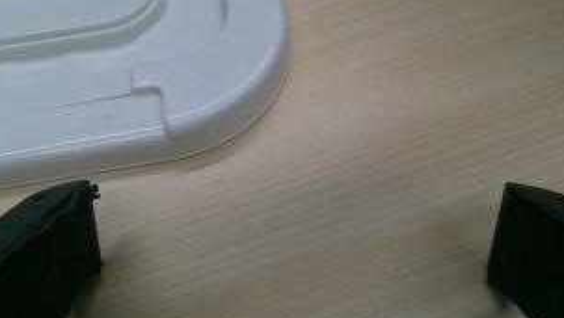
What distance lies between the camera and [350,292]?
98 mm

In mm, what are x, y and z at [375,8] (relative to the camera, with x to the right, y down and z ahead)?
(31, -51, 142)

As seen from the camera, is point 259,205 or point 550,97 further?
point 550,97

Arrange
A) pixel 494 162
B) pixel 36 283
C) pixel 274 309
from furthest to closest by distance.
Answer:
1. pixel 494 162
2. pixel 274 309
3. pixel 36 283

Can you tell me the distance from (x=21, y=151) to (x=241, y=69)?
6.1cm

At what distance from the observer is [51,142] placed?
0.101m

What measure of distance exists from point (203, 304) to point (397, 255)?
0.163 ft

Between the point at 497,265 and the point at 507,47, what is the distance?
0.080m

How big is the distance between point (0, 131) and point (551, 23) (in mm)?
173

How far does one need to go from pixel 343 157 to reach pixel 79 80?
0.078m

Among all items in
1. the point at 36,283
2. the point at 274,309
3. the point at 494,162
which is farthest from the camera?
the point at 494,162

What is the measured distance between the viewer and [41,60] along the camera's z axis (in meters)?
0.115

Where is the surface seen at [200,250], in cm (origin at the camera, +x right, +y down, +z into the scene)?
(-2.1, 2.3, 10.0)

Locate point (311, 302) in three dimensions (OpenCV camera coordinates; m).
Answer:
(0.007, 0.034, 0.096)

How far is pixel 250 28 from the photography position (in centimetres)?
11.9

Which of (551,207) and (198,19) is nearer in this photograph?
(551,207)

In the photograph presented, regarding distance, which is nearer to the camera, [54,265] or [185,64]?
[54,265]

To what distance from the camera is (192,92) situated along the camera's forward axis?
10.9cm

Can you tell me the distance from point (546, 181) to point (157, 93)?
4.31 inches

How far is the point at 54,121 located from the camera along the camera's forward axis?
10.4cm

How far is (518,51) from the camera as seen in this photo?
13.6 centimetres

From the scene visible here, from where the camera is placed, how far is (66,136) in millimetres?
102

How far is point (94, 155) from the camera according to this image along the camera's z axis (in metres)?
0.103
